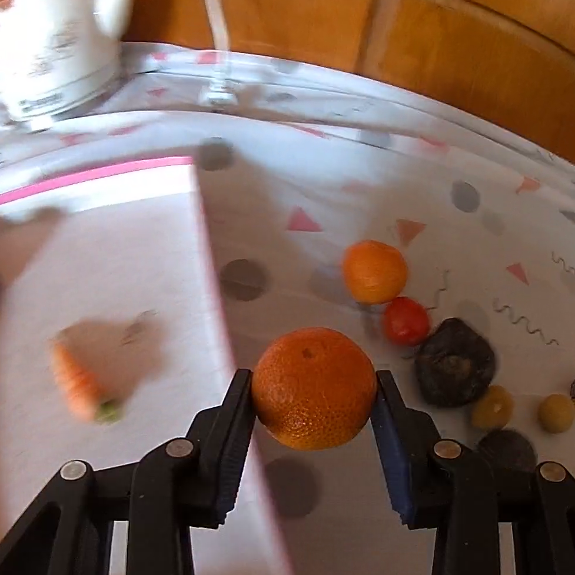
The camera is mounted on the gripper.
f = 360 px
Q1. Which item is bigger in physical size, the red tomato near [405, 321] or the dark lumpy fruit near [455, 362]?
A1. dark lumpy fruit

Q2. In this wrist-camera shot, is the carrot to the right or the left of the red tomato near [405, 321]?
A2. left

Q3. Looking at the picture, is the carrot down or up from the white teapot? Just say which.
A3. down

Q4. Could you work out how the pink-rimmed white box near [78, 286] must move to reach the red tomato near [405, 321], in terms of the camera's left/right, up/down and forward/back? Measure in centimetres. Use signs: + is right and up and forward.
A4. (19.3, -1.9, 1.1)

